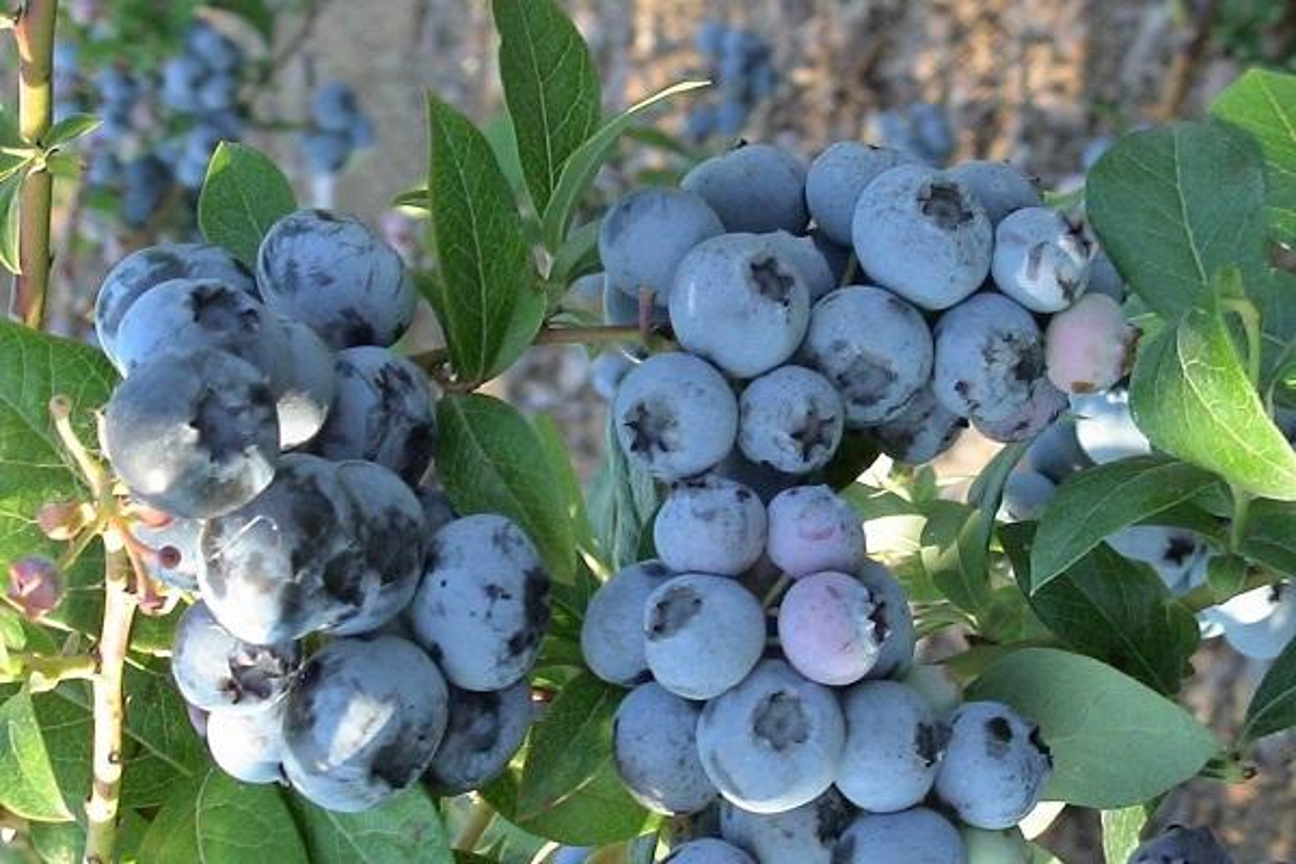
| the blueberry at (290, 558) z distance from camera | 10.0 inches. |
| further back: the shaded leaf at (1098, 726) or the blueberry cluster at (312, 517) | The shaded leaf. |
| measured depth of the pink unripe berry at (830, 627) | 10.7 inches. |
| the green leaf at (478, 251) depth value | 12.0 inches. |
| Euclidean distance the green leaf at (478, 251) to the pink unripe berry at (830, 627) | 2.5 inches. |
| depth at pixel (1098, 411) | 14.0 inches. |
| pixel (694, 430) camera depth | 11.1 inches. |
